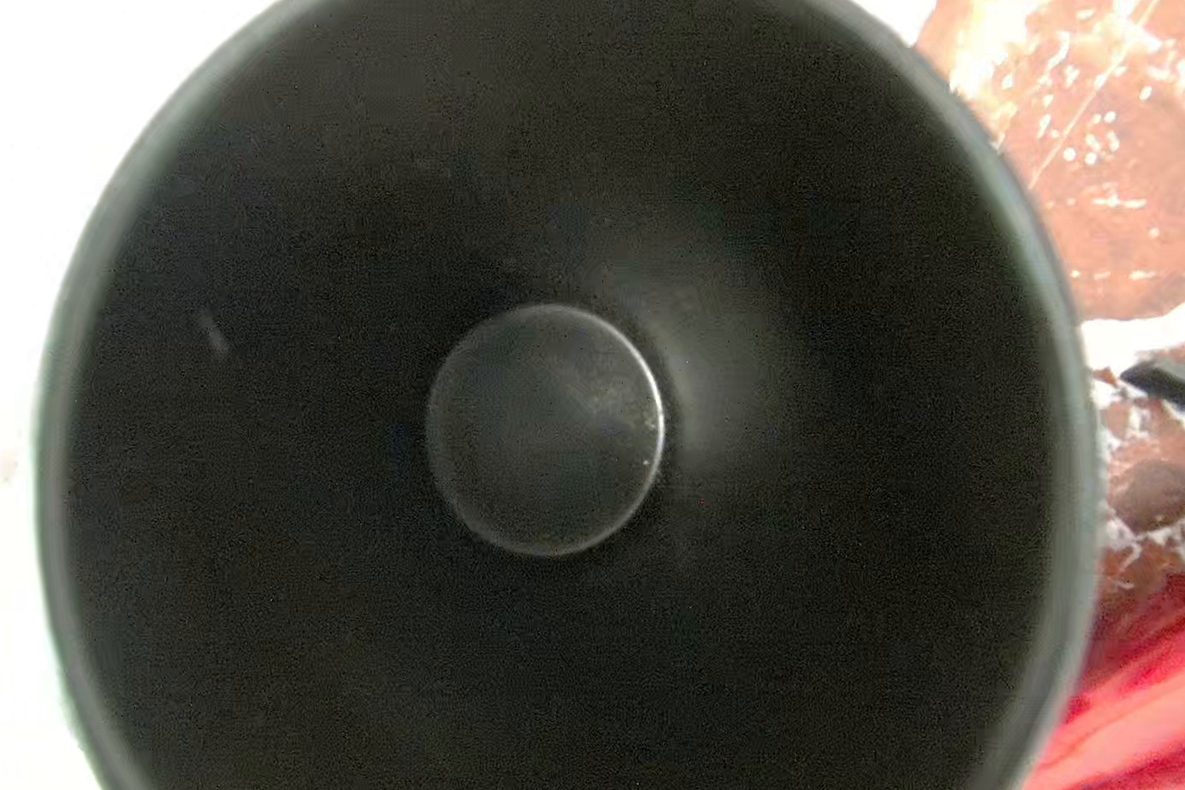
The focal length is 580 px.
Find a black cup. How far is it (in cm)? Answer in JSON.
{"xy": [569, 428], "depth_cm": 13.7}
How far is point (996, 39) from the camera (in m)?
0.15
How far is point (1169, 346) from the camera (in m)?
0.15
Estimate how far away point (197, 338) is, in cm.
6.2
